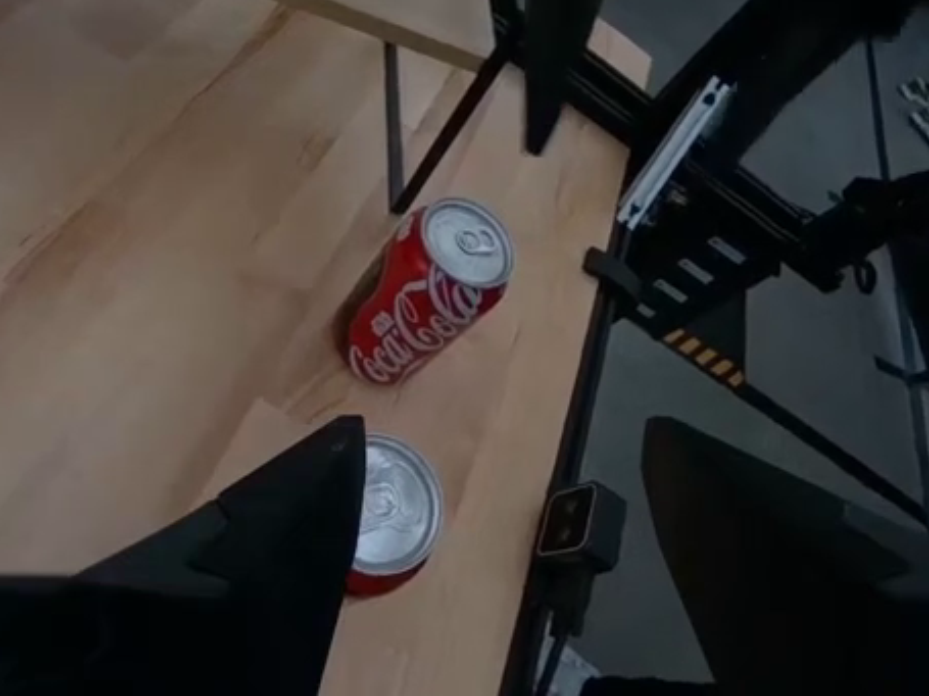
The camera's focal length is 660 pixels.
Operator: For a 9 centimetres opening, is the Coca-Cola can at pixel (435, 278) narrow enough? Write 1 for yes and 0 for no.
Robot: 1
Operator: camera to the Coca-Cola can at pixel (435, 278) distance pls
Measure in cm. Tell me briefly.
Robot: The Coca-Cola can at pixel (435, 278) sits about 32.3 centimetres away.
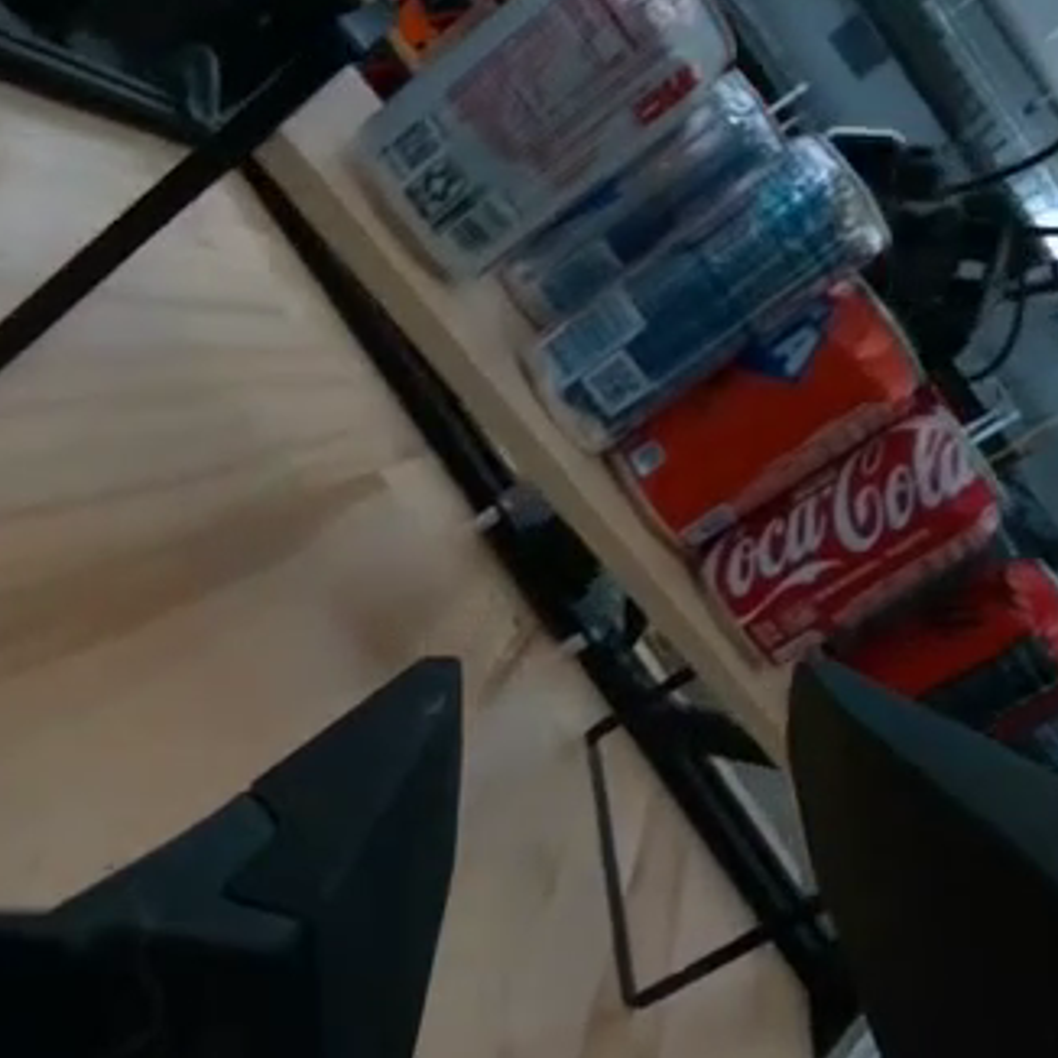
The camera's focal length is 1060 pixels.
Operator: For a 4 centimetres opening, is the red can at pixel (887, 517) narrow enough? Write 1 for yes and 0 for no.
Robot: 0
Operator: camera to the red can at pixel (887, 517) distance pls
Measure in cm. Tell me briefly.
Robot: The red can at pixel (887, 517) sits about 41.7 centimetres away.
